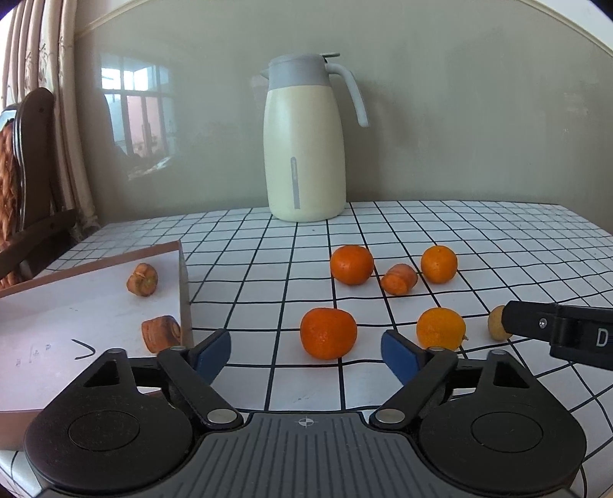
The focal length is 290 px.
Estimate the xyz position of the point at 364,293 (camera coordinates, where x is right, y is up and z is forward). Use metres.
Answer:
(0.054, -0.027, 0.265)

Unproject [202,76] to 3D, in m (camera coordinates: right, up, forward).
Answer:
(-0.211, 0.380, 0.460)

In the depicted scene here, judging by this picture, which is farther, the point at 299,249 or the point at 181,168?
the point at 181,168

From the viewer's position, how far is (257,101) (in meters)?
0.485

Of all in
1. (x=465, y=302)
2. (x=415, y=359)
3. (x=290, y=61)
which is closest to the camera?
(x=415, y=359)

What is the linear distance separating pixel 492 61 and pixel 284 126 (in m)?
0.498

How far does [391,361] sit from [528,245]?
360mm

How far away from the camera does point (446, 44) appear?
0.402 m

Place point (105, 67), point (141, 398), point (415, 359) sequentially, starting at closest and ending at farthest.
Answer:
point (141, 398) → point (415, 359) → point (105, 67)

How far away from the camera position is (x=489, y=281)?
0.261 meters

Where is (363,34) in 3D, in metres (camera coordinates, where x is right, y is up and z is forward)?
(0.110, 0.444, 0.413)

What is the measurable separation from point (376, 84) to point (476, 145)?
0.247 metres

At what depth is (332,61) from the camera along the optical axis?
0.445 m

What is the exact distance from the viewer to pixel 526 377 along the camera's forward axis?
0.067m

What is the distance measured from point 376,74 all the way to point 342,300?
1.489 feet

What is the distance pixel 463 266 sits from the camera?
0.967 feet

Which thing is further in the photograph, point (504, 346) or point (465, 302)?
point (465, 302)

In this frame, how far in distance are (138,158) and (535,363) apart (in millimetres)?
743

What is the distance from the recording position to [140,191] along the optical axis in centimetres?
56.9

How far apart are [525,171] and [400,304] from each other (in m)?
0.564

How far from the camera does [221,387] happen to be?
0.576ft

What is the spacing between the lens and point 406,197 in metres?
0.555
